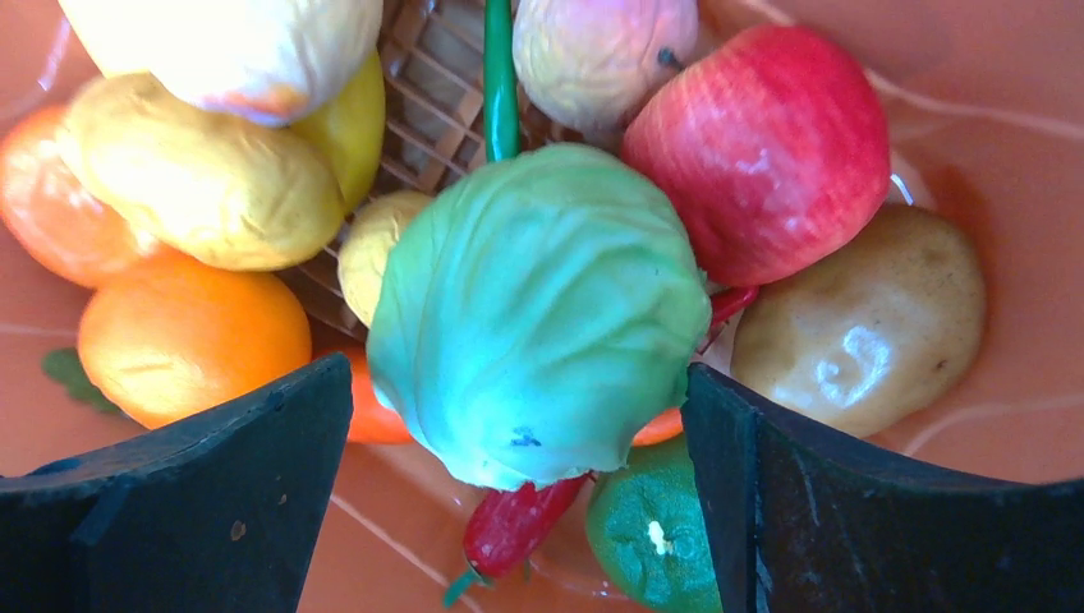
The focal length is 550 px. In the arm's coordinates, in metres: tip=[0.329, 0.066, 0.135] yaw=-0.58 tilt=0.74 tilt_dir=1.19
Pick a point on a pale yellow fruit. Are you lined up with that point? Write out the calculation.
Pale yellow fruit: pixel (381, 220)
Spot straight below the gripper: (514, 369)
Offset right in the picture: about -0.060 m
Offset up in the picture: about 0.041 m
Picture right, in the arm's axes = (cos(yaw), sin(yaw)) = (cos(-0.58), sin(-0.58)) = (0.836, -0.548)
Picture up, in the arm's axes = (-sin(yaw), cos(yaw)) = (0.548, 0.836)
Move = offset right * picture right + offset up * picture up = -0.060 * (0.836, -0.548) + 0.041 * (0.548, 0.836) = (-0.028, 0.067) m
Target = tip + move = (0.329, 0.066) + (-0.028, 0.067) = (0.301, 0.133) m
Length of the move = sqrt((-0.028)^2 + 0.067^2) = 0.073 m
Lined up (within 0.02 m)? 0.073 >= 0.02, so no
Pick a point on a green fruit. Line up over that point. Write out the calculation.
Green fruit: pixel (644, 517)
Spot straight below the gripper: (514, 369)
Offset right in the picture: about 0.036 m
Offset up in the picture: about -0.065 m
Picture right, in the arm's axes = (cos(yaw), sin(yaw)) = (cos(-0.58), sin(-0.58)) = (0.836, -0.548)
Picture up, in the arm's axes = (-sin(yaw), cos(yaw)) = (0.548, 0.836)
Move = offset right * picture right + offset up * picture up = 0.036 * (0.836, -0.548) + (-0.065) * (0.548, 0.836) = (-0.006, -0.074) m
Target = tip + move = (0.329, 0.066) + (-0.006, -0.074) = (0.323, -0.008) m
Length of the move = sqrt((-0.006)^2 + (-0.074)^2) = 0.074 m
Lined up already (within 0.02 m)? 0.074 >= 0.02, so no
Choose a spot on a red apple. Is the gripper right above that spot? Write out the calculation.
Red apple: pixel (758, 137)
Spot straight below the gripper: (514, 369)
Offset right in the picture: about 0.064 m
Offset up in the picture: about 0.061 m
Picture right, in the arm's axes = (cos(yaw), sin(yaw)) = (cos(-0.58), sin(-0.58)) = (0.836, -0.548)
Picture up, in the arm's axes = (-sin(yaw), cos(yaw)) = (0.548, 0.836)
Move = offset right * picture right + offset up * picture up = 0.064 * (0.836, -0.548) + 0.061 * (0.548, 0.836) = (0.087, 0.016) m
Target = tip + move = (0.329, 0.066) + (0.087, 0.016) = (0.416, 0.082) m
Length of the move = sqrt(0.087^2 + 0.016^2) = 0.088 m
Lined up (within 0.02 m)? 0.088 >= 0.02, so no
